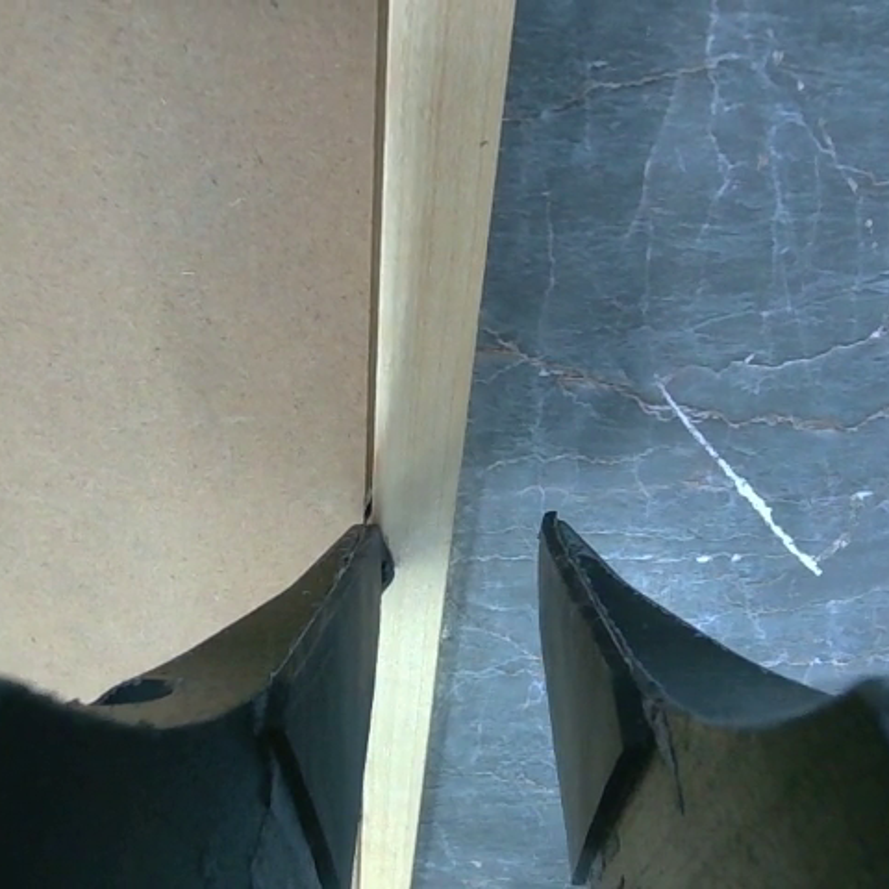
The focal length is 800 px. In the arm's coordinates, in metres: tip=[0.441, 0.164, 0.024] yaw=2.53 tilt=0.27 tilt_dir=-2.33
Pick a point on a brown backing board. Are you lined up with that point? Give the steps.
Brown backing board: pixel (32, 199)
Spot straight below the gripper: (458, 509)
Error right in the image ≈ -0.064 m
Error up in the image ≈ 0.061 m
Image right, in the arm's axes = (cos(yaw), sin(yaw)) = (cos(2.53), sin(2.53)) = (-0.819, 0.574)
Image up, in the arm's axes = (-sin(yaw), cos(yaw)) = (-0.574, -0.819)
Move = error right * image right + error up * image up = -0.064 * (-0.819, 0.574) + 0.061 * (-0.574, -0.819) = (0.017, -0.087) m
Goal = tip + move = (0.441, 0.164) + (0.017, -0.087) = (0.458, 0.077) m
Length of the move = sqrt(0.017^2 + (-0.087)^2) = 0.089 m
Lined up (within 0.02 m)? 0.089 >= 0.02, so no
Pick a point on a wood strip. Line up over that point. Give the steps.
Wood strip: pixel (421, 202)
Spot straight below the gripper: (458, 509)
Error right in the image ≈ -0.004 m
Error up in the image ≈ 0.060 m
Image right, in the arm's axes = (cos(yaw), sin(yaw)) = (cos(2.53), sin(2.53)) = (-0.819, 0.574)
Image up, in the arm's axes = (-sin(yaw), cos(yaw)) = (-0.574, -0.819)
Move = error right * image right + error up * image up = -0.004 * (-0.819, 0.574) + 0.060 * (-0.574, -0.819) = (-0.031, -0.051) m
Goal = tip + move = (0.441, 0.164) + (-0.031, -0.051) = (0.410, 0.113) m
Length of the move = sqrt((-0.031)^2 + (-0.051)^2) = 0.060 m
Lined up before moving (within 0.02 m)? 0.060 >= 0.02, so no
